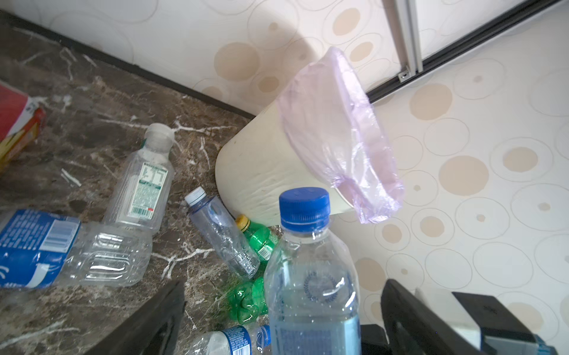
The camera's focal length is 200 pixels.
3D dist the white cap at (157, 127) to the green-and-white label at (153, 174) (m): 0.084
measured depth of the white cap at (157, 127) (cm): 31.6
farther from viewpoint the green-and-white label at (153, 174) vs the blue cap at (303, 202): green-and-white label
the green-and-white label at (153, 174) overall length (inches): 2.7
